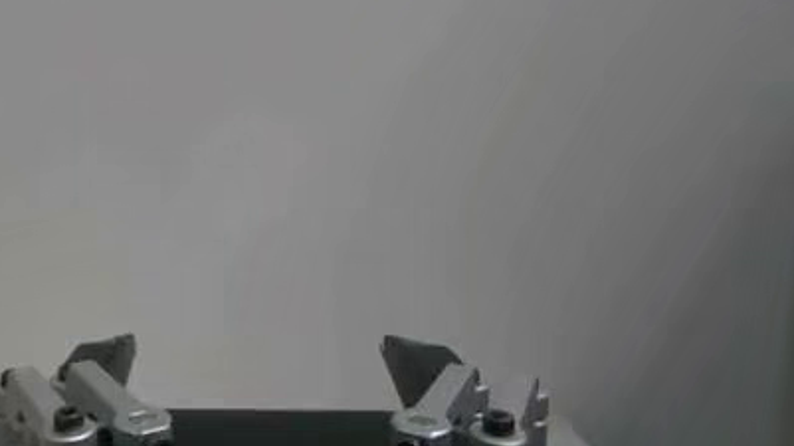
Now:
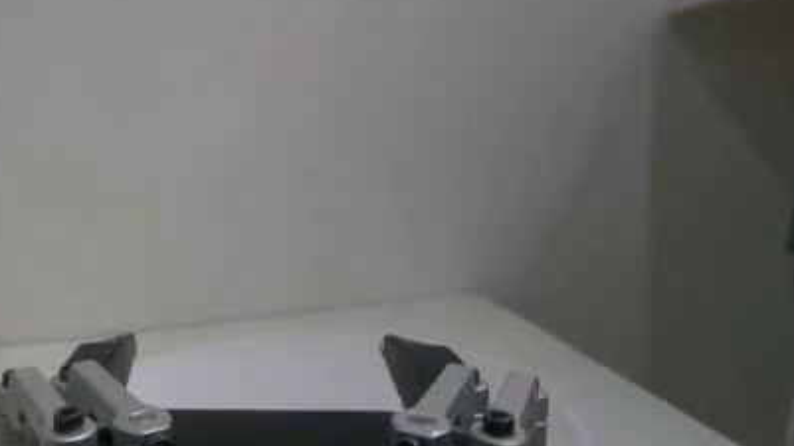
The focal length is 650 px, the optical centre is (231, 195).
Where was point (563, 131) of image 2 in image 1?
[683, 240]
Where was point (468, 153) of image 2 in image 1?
[564, 257]
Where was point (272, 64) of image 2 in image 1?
[343, 140]
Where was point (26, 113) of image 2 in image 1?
[71, 175]
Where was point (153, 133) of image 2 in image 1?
[204, 207]
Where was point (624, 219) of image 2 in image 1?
[752, 348]
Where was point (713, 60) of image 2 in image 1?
out of view
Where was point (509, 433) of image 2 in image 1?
on the gripper
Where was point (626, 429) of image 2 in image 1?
out of view
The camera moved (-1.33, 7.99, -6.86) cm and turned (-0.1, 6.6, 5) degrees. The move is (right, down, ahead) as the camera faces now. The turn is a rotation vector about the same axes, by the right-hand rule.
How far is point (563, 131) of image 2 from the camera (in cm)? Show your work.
In image 1: (683, 240)
Lens distortion: small
With the camera's turn undone = (683, 240) rotated by (0.1, -6.6, -5) degrees = (582, 202)
Parallax in y = 202 - 131 = 71 px
Pixels from centre = 202 - 195 = 7 px
Depth = (focal length * move down - pixels from centre * move ahead) / parallax = (650 * 7.99 - 7 * (-6.86)) / 71 = (5193.5 - (-48.02)) / 71 = 5241.52 / 71 = 73.8 cm
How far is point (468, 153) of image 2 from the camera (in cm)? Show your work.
In image 1: (564, 257)
Lens distortion: small
With the camera's turn undone = (564, 257) rotated by (0.1, -6.6, -5) degrees = (478, 228)
Parallax in y = 228 - 153 = 75 px
Pixels from centre = 228 - 195 = 33 px
Depth = (focal length * move down - pixels from centre * move ahead) / parallax = (650 * 7.99 - 33 * (-6.86)) / 75 = (5193.5 - (-226.38)) / 75 = 5419.88 / 75 = 72.3 cm
